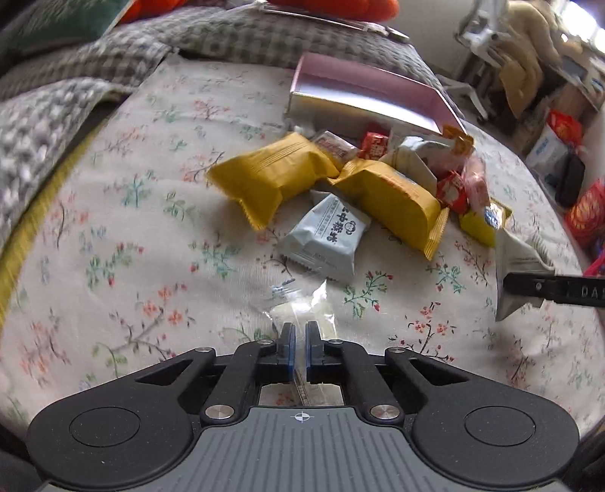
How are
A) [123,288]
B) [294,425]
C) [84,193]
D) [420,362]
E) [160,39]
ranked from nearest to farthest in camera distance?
[294,425]
[420,362]
[123,288]
[84,193]
[160,39]

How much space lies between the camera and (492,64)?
1.098 metres

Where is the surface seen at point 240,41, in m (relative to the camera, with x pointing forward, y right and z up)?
(0.387, -0.114, 0.399)

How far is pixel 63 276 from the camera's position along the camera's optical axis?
16.2 centimetres

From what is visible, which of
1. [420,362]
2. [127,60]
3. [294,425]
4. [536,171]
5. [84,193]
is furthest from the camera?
[536,171]

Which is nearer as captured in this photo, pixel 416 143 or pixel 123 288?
pixel 123 288

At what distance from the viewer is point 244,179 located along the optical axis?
0.210 m

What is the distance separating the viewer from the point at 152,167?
238mm

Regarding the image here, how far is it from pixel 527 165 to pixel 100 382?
2113mm

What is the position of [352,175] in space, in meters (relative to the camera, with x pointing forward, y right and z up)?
(0.238, 0.043, 0.076)

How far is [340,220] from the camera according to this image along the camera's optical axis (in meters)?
0.225

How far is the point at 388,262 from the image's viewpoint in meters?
0.236

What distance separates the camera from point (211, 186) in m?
0.240

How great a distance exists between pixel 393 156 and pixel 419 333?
0.170 meters

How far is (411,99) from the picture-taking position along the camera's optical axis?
17.08 inches

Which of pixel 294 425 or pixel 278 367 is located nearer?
pixel 294 425

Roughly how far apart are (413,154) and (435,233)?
79 mm

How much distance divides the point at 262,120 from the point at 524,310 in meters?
0.375

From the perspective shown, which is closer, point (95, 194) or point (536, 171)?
point (95, 194)

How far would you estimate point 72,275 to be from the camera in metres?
0.165

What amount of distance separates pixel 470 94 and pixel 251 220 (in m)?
2.081

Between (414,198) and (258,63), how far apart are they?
40.1 centimetres

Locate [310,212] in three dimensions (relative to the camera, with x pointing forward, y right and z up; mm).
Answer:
(225, 6, 40)
